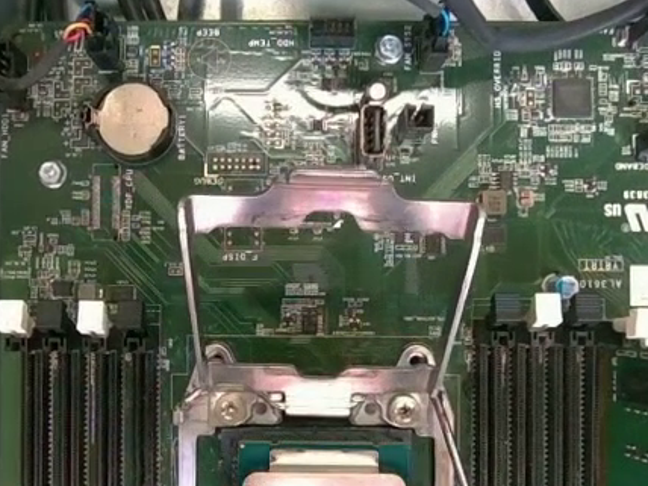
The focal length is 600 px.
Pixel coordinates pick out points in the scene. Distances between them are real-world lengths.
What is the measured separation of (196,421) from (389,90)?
0.11m

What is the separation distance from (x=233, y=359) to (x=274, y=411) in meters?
0.02

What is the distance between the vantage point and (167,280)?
0.542 ft

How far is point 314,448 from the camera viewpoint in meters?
0.16

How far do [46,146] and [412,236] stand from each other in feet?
0.35

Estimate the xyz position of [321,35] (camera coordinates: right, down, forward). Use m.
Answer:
(-0.001, -0.057, 0.172)

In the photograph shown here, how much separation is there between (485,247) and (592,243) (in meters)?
0.03

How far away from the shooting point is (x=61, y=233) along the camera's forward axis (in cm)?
16.5

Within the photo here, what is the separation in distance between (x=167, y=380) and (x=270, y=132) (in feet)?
0.25

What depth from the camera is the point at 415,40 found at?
0.574 feet

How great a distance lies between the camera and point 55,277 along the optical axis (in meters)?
0.16

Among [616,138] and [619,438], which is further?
[616,138]

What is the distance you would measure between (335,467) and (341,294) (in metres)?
0.05

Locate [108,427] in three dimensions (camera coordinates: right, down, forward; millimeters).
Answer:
(-59, 50, 157)

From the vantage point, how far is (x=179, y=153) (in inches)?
6.66

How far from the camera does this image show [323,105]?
173 mm

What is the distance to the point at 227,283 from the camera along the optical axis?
0.544ft

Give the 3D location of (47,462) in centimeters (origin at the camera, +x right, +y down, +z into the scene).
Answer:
(-7.6, 6.0, 15.6)

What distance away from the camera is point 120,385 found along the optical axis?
0.519ft
